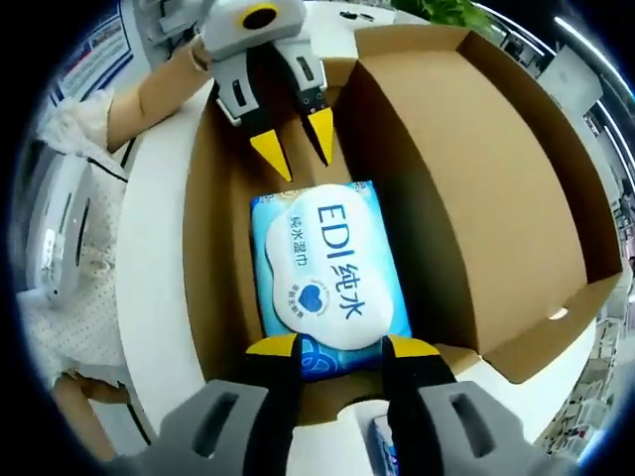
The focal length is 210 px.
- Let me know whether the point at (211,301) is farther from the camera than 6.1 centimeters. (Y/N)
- Y
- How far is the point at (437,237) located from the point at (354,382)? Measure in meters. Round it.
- roughly 0.11 meters
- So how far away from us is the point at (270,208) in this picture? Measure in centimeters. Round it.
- Somewhere near 15 centimeters.
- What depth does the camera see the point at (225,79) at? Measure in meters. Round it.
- Approximately 0.11 meters.
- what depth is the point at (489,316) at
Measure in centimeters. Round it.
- Looks like 9 centimeters.
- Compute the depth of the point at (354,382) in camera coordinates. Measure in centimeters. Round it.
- Close to 10 centimeters.
